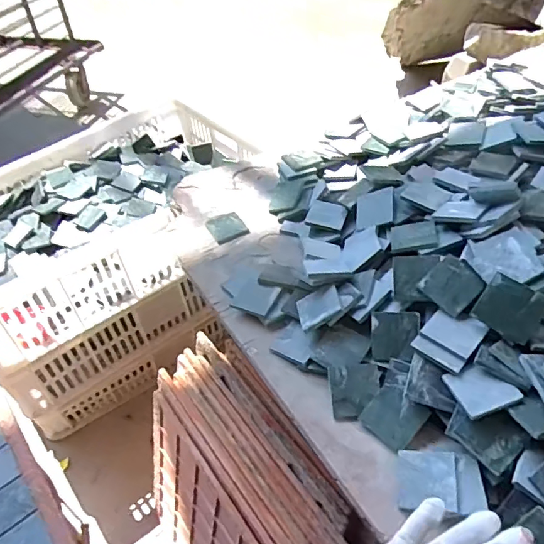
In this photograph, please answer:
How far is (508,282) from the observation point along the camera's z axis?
45.8 centimetres

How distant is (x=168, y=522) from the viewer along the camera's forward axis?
85.2 centimetres

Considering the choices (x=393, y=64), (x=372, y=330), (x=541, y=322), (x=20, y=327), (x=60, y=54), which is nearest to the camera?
(x=541, y=322)

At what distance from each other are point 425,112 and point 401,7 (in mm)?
892

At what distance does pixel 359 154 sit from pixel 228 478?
495mm

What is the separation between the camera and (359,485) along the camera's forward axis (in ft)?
1.492

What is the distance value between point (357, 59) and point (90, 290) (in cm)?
177.9

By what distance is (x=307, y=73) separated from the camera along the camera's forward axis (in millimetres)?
2133

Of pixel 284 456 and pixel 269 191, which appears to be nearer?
pixel 284 456

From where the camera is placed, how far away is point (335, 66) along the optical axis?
2.156 m

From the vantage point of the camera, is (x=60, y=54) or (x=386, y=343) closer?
(x=386, y=343)

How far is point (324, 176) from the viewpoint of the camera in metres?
0.754

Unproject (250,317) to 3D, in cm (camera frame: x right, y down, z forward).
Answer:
(-2.5, 5.3, 57.7)

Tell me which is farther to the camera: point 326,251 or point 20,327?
point 20,327

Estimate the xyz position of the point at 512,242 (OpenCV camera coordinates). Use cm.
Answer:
(23.7, -2.9, 48.7)

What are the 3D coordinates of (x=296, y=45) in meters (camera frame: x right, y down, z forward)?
(0.109, -0.999, 2.185)

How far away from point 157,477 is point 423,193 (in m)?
0.606

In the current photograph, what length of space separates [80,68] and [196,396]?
4.340 feet

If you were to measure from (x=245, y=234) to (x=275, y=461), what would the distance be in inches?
11.76

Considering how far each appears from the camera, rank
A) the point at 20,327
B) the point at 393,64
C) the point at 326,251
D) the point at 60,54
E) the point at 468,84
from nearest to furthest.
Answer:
the point at 326,251 → the point at 20,327 → the point at 468,84 → the point at 60,54 → the point at 393,64

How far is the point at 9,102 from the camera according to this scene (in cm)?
132.4

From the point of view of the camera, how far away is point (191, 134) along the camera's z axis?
107.3cm

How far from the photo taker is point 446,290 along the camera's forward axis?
19.50 inches
